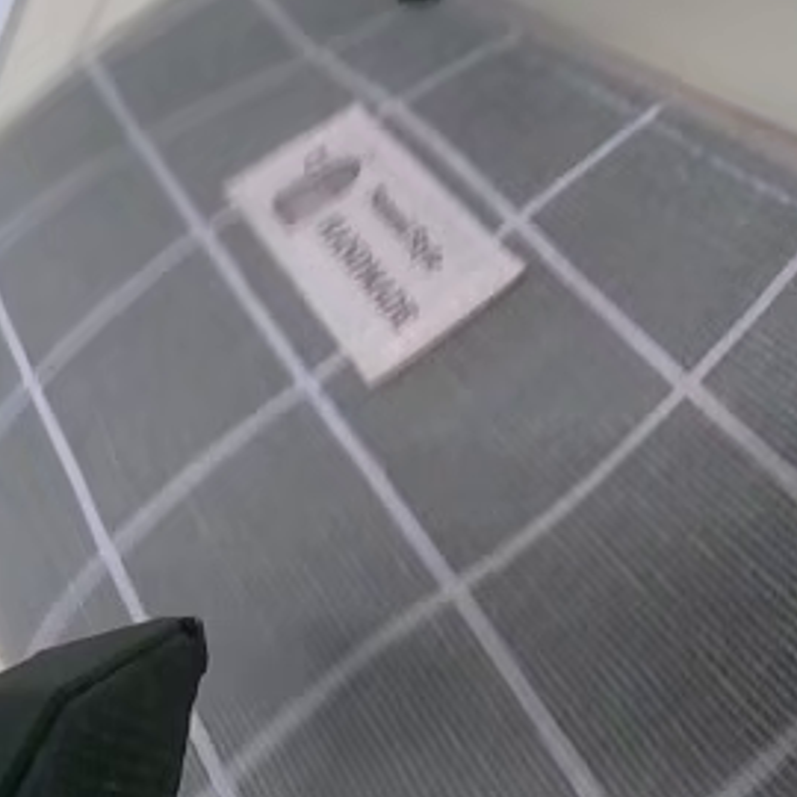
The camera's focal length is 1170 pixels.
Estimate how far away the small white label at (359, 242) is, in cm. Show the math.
Physical size ≈ 2.3 cm
Endpoints: (299, 288), (439, 183)
Size in the image = √((439 − 299)² + (288 − 183)²) = 175 px
Distance = focal length × physical size / size in the image = 1170 × 2.3 / 175 = 15.4 cm
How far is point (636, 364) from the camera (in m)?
0.119
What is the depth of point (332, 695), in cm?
12.2
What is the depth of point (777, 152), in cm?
12.4
